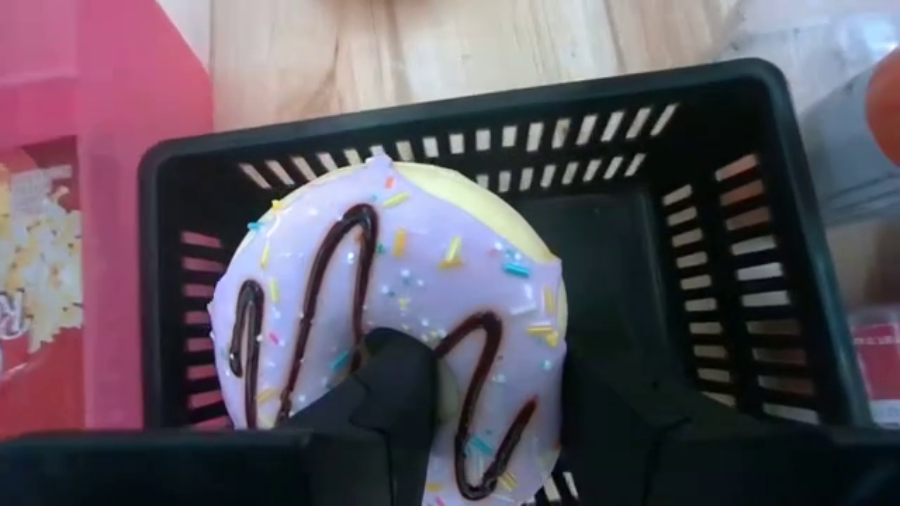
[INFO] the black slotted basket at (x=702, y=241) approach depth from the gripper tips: 3.2 centimeters
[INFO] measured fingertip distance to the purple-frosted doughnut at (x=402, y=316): 2.9 centimeters
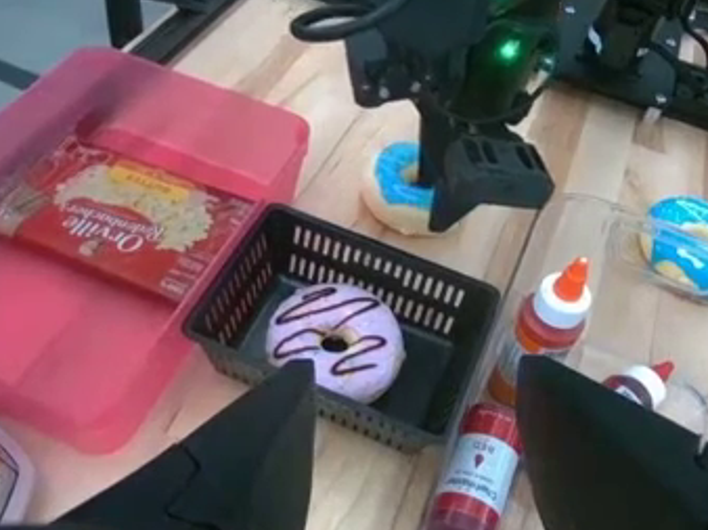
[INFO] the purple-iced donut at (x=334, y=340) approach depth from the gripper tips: 27.7 centimeters
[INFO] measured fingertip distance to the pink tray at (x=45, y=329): 37.2 centimeters
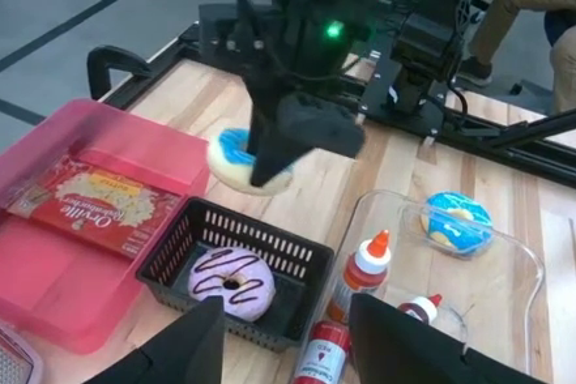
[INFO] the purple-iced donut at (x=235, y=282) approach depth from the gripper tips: 27.4 centimeters
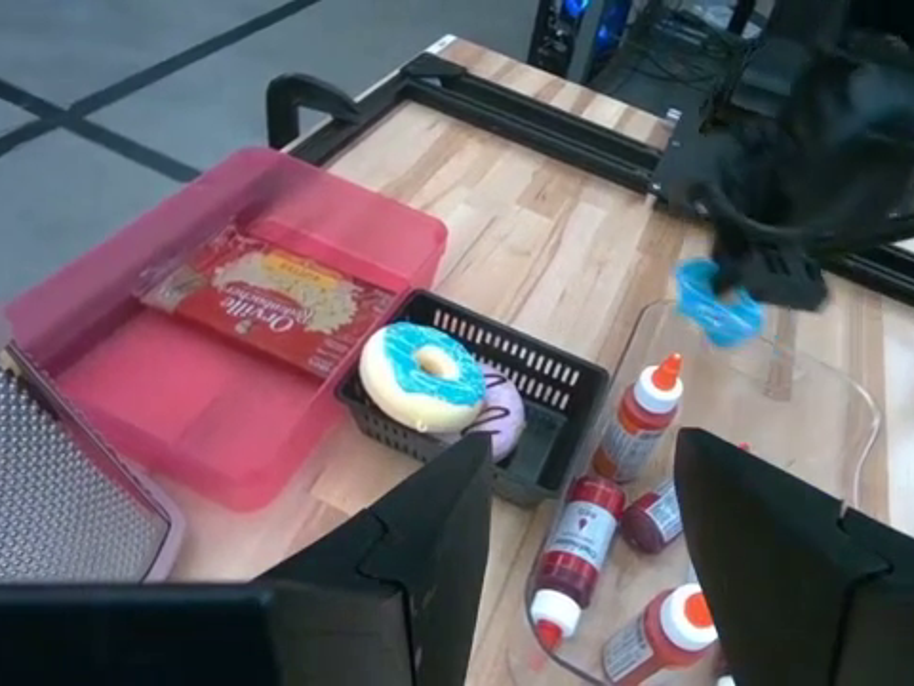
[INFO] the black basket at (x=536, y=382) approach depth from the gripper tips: 32.4 centimeters
